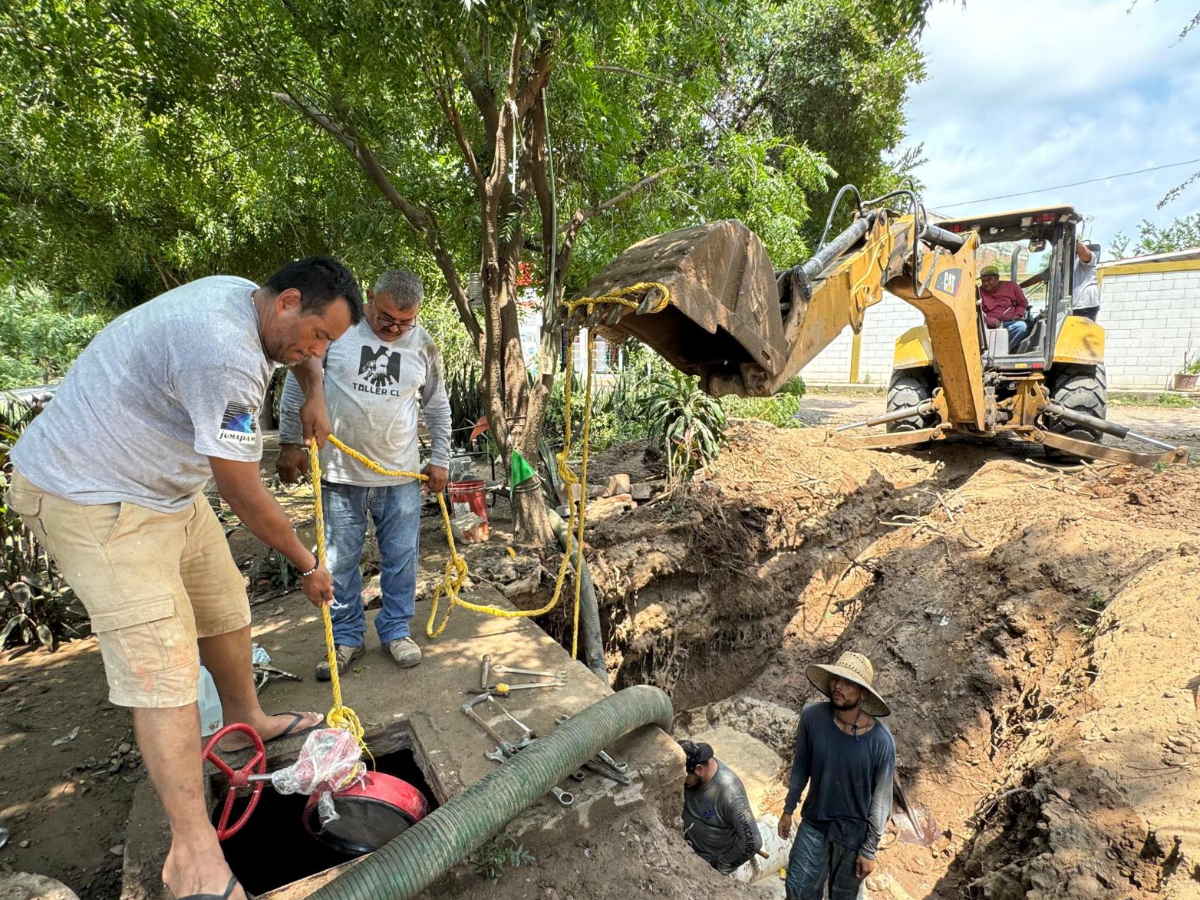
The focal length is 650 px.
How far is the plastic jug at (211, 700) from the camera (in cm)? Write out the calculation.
Opposite edges: (200, 663), (209, 736)
True size ≈ 29.1 cm
Size in the image = sqrt((209 - 200)^2 + (736 - 663)^2) = 74 px
Depth = focal length * true size / size in the image = 650 * 29.1 / 74 = 255.6 cm
